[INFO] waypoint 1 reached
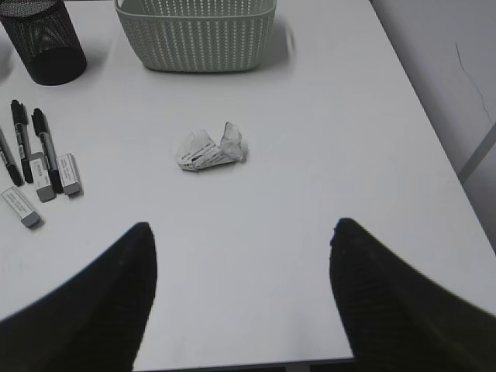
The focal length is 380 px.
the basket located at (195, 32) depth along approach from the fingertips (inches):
16
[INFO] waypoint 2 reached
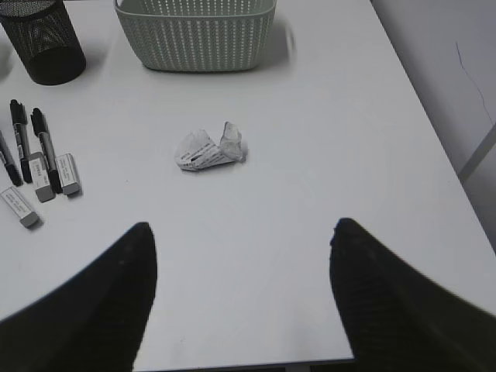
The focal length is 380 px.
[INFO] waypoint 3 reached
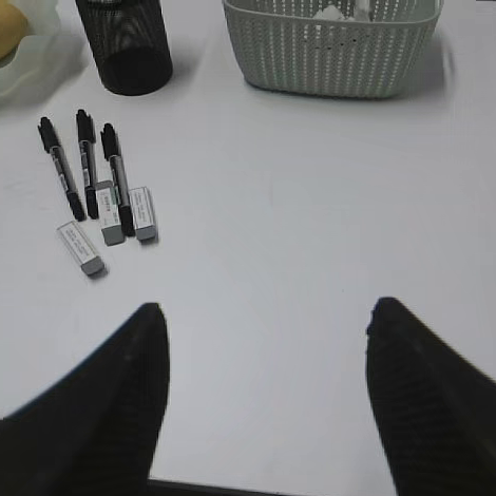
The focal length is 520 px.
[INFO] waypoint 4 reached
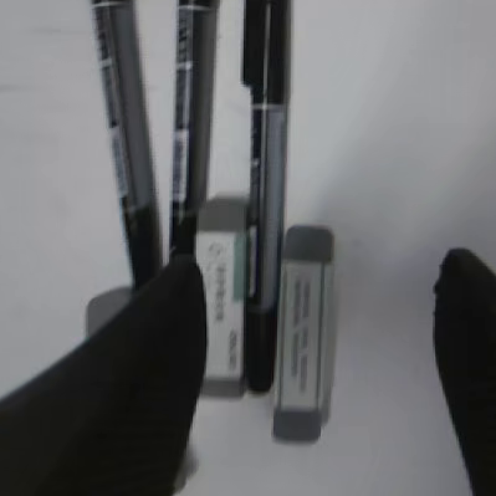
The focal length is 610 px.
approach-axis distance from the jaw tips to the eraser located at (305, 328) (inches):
2
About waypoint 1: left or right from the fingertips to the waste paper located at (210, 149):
left
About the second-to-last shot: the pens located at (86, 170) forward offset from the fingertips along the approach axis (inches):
13
